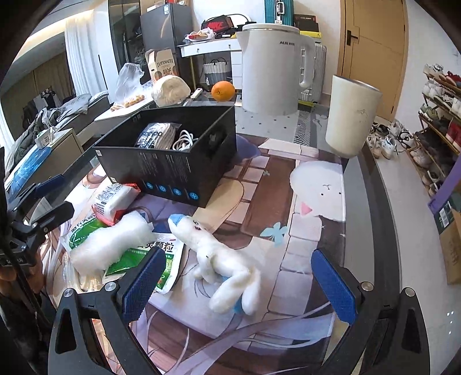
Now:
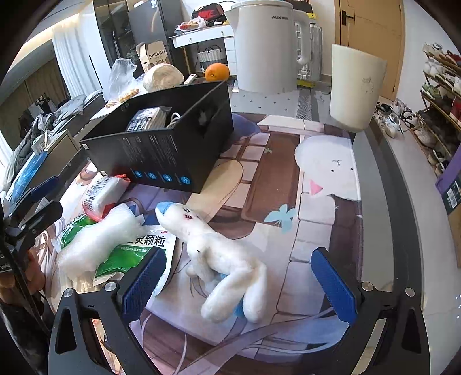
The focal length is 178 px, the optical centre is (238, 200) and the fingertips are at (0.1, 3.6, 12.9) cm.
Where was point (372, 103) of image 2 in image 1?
[364, 131]
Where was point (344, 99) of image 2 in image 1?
[339, 128]
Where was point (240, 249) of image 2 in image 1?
[241, 256]
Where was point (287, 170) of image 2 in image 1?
[282, 192]
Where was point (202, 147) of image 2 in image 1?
[209, 168]
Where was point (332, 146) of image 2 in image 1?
[324, 171]
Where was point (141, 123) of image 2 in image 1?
[152, 137]
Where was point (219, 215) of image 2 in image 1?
[221, 228]
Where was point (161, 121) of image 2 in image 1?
[170, 136]
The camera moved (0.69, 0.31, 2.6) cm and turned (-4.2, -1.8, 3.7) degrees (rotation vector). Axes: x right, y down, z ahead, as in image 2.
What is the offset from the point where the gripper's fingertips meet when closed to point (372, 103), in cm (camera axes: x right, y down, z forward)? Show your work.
Same point in image 1: (364, 131)
Lens distortion: too large to triangulate
Depth ≈ 16.5 cm
Right of the camera ≈ 18.4 cm
Down from the camera ≈ -13.4 cm
From the fingertips = (right, down, depth) − fingertips = (18.4, -13.4, 16.5) − (0.1, 3.6, 12.9) = (18.3, -17.0, 3.6) cm
Between the fingers? no
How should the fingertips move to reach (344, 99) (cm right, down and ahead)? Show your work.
Same point in image 1: (339, 128)
Lens distortion: too large to triangulate
Depth ≈ 18.7 cm
Right of the camera ≈ 14.8 cm
Down from the camera ≈ -14.1 cm
From the fingertips = (right, down, depth) − fingertips = (14.8, -14.1, 18.7) − (0.1, 3.6, 12.9) = (14.7, -17.7, 5.8) cm
Between the fingers? no
